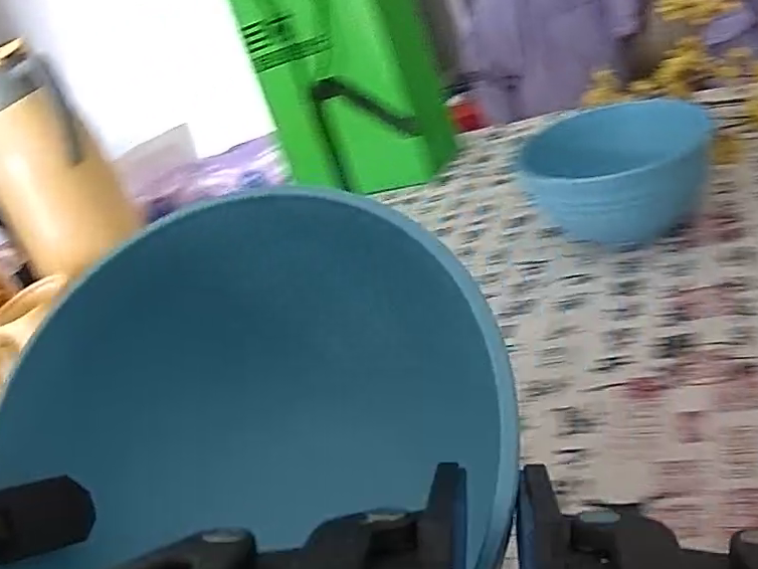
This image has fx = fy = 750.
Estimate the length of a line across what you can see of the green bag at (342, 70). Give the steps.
Real span: about 19.7 cm
Opposite edges: (263, 97), (432, 41)
Apparent span = sqrt((432 - 263)^2 + (97 - 41)^2) = 178 px
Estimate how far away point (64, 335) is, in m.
0.18
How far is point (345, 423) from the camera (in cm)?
19.9
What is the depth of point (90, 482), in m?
0.18
